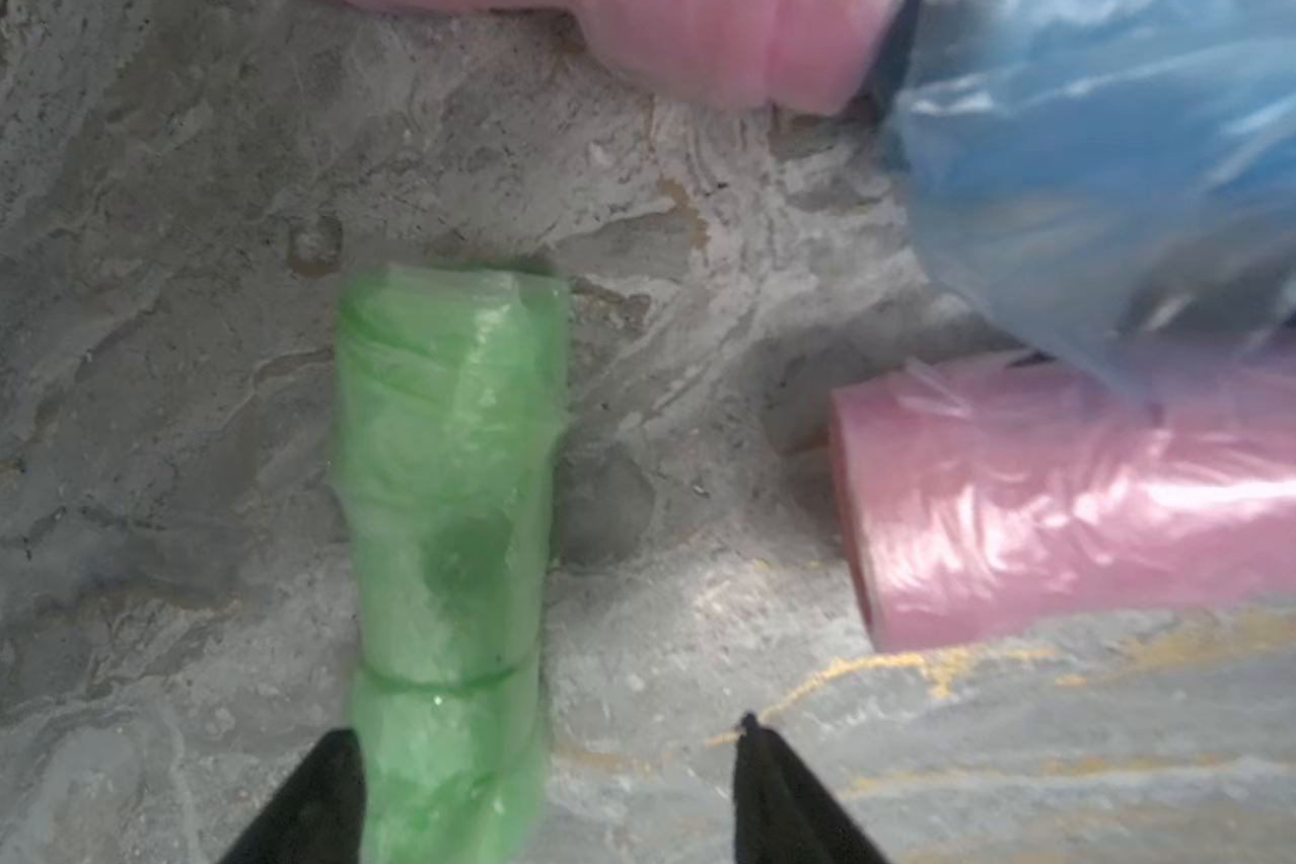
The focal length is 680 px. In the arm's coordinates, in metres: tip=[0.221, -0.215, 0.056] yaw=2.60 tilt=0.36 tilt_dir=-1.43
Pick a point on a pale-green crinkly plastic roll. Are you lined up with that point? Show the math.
Pale-green crinkly plastic roll: pixel (450, 567)
Where the gripper would land: (609, 591)
Gap right in the image ≈ -0.022 m
Gap up in the image ≈ 0.018 m
Image right, in the arm's axes = (cos(yaw), sin(yaw)) = (cos(2.60), sin(2.60)) = (-0.857, 0.516)
Image up, in the arm's axes = (-sin(yaw), cos(yaw)) = (-0.516, -0.857)
Move = gap right * image right + gap up * image up = -0.022 * (-0.857, 0.516) + 0.018 * (-0.516, -0.857) = (0.010, -0.027) m
New position = tip + move = (0.221, -0.215) + (0.010, -0.027) = (0.231, -0.242) m
Length of the move = sqrt(0.010^2 + (-0.027)^2) = 0.029 m
Lined up (within 0.02 m)? 0.029 >= 0.02, so no
